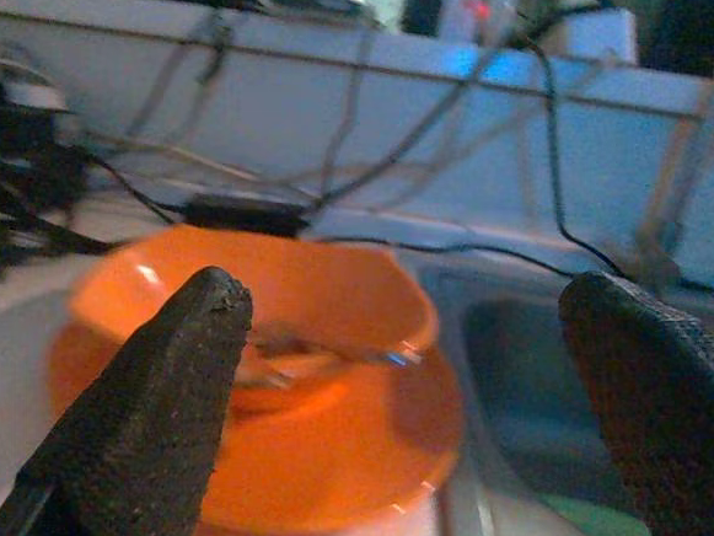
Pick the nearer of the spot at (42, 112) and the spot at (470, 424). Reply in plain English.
The spot at (470, 424) is the nearer one.
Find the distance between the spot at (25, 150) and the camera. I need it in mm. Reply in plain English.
Roughly 516 millimeters from the viewpoint.
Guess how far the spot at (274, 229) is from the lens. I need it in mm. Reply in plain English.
It's 561 millimeters away.
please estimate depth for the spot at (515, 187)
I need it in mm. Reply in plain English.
Maybe 568 millimeters.
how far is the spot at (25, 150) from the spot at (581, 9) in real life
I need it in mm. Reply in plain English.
It comes to 594 millimeters.
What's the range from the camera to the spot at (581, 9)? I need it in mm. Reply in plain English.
Depth: 504 millimeters.
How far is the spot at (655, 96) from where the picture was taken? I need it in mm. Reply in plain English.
Somewhere near 516 millimeters.
